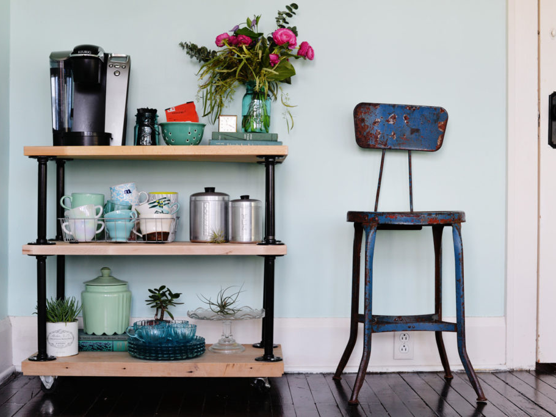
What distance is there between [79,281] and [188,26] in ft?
3.63

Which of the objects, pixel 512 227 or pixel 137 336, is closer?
pixel 137 336

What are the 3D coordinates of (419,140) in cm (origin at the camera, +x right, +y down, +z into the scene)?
(57, -27, 224)

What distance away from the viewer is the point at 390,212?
208cm

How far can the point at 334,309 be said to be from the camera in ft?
7.40

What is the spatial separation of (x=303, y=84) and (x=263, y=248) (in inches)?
29.6

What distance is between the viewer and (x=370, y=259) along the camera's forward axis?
192 cm

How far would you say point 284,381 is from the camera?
2106 mm

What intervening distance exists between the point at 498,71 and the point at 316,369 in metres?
1.43

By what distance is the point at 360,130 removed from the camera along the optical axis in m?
2.21

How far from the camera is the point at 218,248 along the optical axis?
6.16ft

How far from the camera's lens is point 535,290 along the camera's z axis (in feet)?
7.61

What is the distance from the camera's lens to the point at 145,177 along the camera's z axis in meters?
2.22

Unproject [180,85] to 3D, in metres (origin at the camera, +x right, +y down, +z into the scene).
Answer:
(-0.39, -0.49, 2.22)

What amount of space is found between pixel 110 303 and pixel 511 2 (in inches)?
78.4

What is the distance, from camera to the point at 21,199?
219cm

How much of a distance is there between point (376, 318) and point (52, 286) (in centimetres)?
128

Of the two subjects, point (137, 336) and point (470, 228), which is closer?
point (137, 336)

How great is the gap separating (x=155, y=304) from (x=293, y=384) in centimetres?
60

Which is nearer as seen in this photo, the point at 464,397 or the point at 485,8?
the point at 464,397

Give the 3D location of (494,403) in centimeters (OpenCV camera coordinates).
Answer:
(73, 66, 189)
